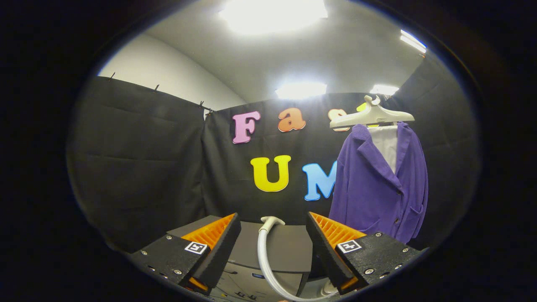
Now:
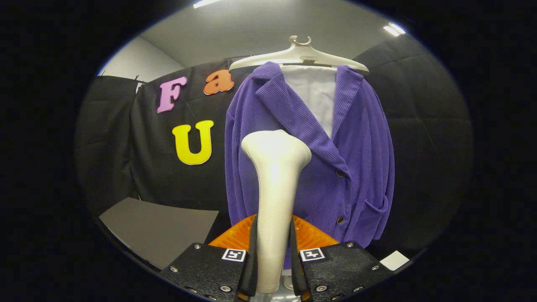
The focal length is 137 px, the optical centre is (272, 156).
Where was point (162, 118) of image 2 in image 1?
[238, 148]
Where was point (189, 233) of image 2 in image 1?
[299, 242]
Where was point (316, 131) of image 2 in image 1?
[389, 171]
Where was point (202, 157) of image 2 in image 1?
[279, 185]
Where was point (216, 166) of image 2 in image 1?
[291, 194]
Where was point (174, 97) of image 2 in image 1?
[250, 131]
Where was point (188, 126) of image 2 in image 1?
[266, 159]
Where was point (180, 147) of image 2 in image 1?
[258, 176]
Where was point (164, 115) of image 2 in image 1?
[240, 146]
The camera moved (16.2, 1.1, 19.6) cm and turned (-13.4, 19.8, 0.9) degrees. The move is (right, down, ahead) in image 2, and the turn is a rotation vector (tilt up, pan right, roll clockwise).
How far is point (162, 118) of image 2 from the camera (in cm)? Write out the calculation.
Match in image 1: (238, 148)
Lens distortion: too large to triangulate
Estimated depth ≈ 72.6 cm
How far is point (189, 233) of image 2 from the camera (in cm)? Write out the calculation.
Match in image 1: (299, 242)
Lens distortion: too large to triangulate
Estimated depth ≈ 24.4 cm
